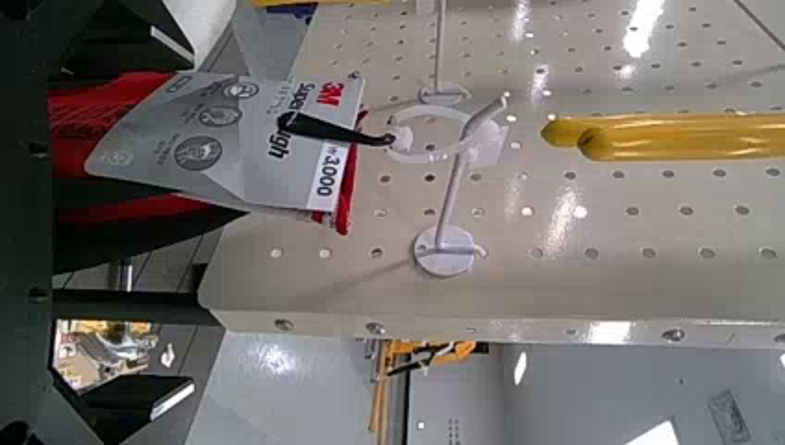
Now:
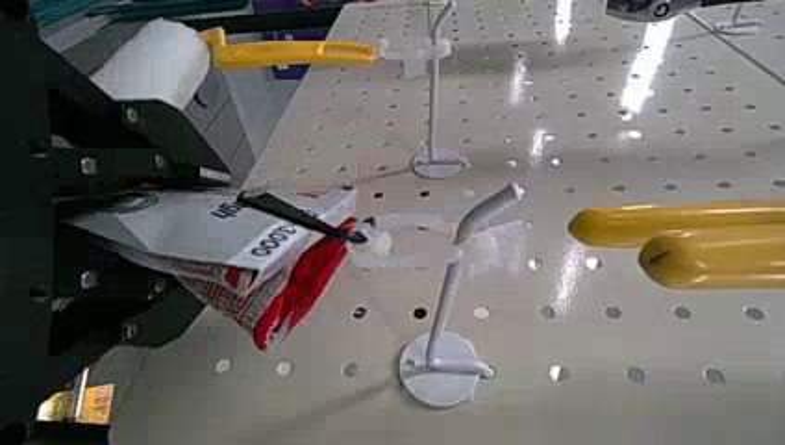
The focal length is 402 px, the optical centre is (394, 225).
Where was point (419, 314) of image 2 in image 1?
[428, 213]
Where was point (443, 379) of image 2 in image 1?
[447, 257]
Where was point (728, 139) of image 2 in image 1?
[695, 73]
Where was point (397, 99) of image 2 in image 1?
[404, 35]
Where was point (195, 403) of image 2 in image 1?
[259, 277]
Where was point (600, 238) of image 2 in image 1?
[565, 138]
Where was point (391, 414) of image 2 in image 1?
[409, 281]
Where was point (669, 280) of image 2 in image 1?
[593, 155]
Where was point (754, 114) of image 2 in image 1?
[723, 49]
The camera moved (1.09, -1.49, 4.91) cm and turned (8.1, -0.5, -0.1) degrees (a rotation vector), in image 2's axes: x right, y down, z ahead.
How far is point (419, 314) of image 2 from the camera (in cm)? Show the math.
Match in image 1: (428, 213)
Lens distortion: small
Corrected for the turn = (428, 213) rotated by (-8.1, 0.5, 0.1) degrees = (432, 270)
Parallax in y = 270 − 314 = -44 px
Pixels from centre = 270 − 225 = 45 px
Depth = (focal length × move down − pixels from centre × move ahead) ÷ parallax = (402 × (-1.49) − 45 × 4.91) ÷ (-44) = (-598.98 − 220.95) ÷ (-44) = -819.93 ÷ (-44) = 18.6 cm
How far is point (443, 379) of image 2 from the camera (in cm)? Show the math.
Match in image 1: (447, 257)
Lens distortion: small
Corrected for the turn = (447, 257) rotated by (-8.1, 0.5, 0.1) degrees = (452, 315)
Parallax in y = 315 − 379 = -64 px
Pixels from centre = 315 − 225 = 90 px
Depth = (focal length × move down − pixels from centre × move ahead) ÷ parallax = (402 × (-1.49) − 90 × 4.91) ÷ (-64) = (-598.98 − 441.9) ÷ (-64) = -1040.88 ÷ (-64) = 16.3 cm
